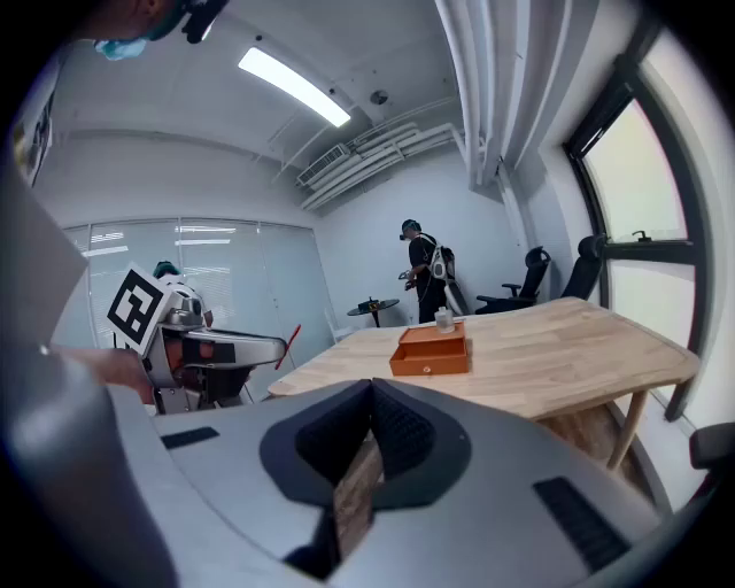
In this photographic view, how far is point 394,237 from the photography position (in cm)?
255.3

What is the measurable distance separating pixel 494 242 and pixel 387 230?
4.997ft

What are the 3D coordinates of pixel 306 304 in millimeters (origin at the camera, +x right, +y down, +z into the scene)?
(-1053, 202, 2711)

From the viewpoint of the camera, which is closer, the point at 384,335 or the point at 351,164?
the point at 384,335

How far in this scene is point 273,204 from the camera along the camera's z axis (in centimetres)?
240.5

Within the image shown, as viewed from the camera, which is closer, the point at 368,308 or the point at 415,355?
the point at 415,355

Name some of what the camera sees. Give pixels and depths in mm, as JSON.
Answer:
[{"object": "box", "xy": [430, 350], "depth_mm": 595}]

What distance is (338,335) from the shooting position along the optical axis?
2525mm

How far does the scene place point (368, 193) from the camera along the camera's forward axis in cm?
265.9

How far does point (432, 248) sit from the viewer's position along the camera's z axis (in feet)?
5.853

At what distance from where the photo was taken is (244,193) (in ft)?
6.512

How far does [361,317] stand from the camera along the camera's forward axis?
3.026 meters

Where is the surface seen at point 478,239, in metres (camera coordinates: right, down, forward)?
(1.406, -0.696, 2.018)

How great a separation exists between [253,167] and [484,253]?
3.656 metres

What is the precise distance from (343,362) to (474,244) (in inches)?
86.45

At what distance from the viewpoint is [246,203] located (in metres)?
2.017

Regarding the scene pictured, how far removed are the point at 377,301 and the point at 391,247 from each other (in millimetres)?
865

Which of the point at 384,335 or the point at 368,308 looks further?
the point at 368,308
